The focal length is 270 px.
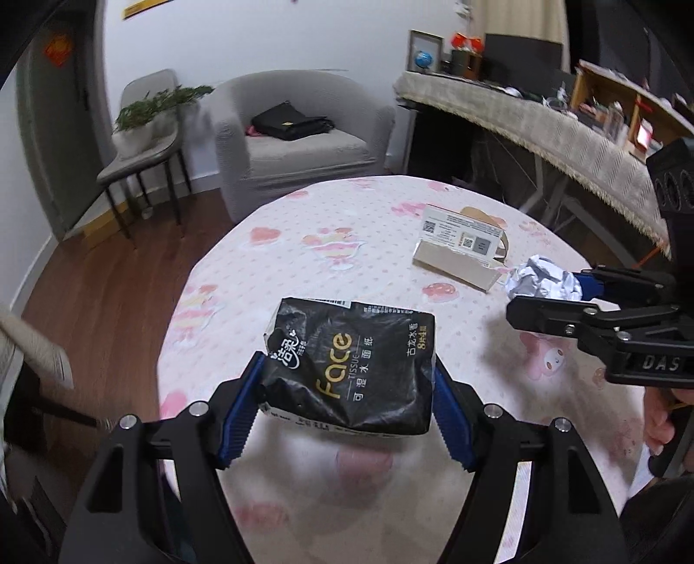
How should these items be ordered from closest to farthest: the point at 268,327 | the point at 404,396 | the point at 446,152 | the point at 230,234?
the point at 404,396 → the point at 268,327 → the point at 230,234 → the point at 446,152

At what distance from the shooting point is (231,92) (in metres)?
0.837

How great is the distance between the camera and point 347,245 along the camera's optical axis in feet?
0.803

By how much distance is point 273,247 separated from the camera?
23.8 centimetres

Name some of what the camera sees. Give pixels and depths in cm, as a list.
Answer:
- cloth-covered desk [542, 126]: 58.0 cm
- ball [542, 282]: 11.2 cm

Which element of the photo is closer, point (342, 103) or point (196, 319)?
point (196, 319)

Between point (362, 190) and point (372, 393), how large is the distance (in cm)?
27.9

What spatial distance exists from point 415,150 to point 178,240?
1.349 metres

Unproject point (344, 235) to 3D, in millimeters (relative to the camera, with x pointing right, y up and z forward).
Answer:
(0, 50, 255)

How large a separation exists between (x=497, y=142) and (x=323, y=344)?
167.2 cm

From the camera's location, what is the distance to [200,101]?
3.348ft

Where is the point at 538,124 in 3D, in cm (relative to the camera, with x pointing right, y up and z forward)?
(65.8, 55.4, 59.3)

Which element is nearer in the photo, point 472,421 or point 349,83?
point 472,421

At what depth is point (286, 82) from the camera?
1.036 m

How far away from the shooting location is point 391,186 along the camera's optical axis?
338mm

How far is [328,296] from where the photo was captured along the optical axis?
202 millimetres

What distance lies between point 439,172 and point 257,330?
1.644 metres

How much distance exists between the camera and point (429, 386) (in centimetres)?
9.5
